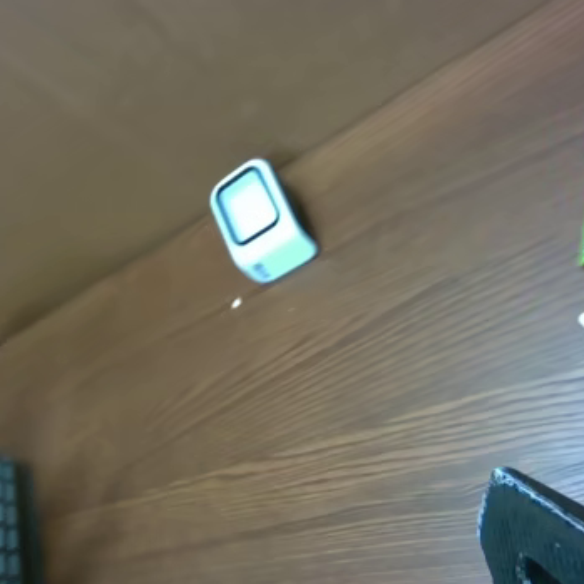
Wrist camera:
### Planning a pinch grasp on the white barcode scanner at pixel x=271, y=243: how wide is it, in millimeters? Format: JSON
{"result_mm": 93}

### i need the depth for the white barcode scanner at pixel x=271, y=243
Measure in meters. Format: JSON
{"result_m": 0.64}

